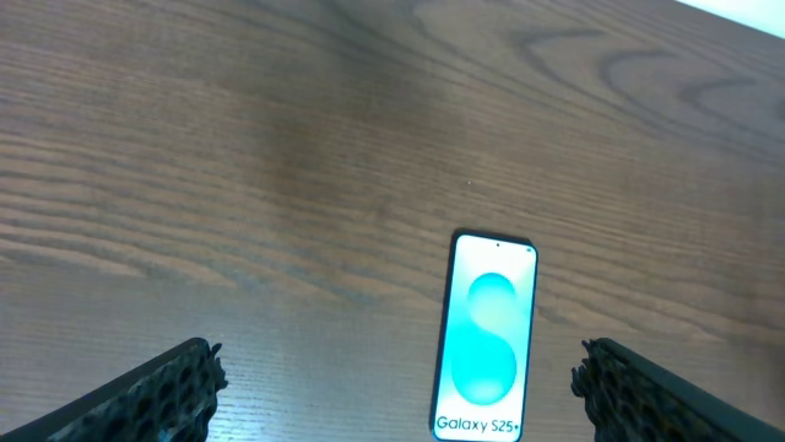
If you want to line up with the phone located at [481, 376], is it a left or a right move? Right
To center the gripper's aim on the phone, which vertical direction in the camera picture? Down
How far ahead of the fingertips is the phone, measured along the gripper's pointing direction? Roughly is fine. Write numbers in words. One hundred fifty-one millimetres
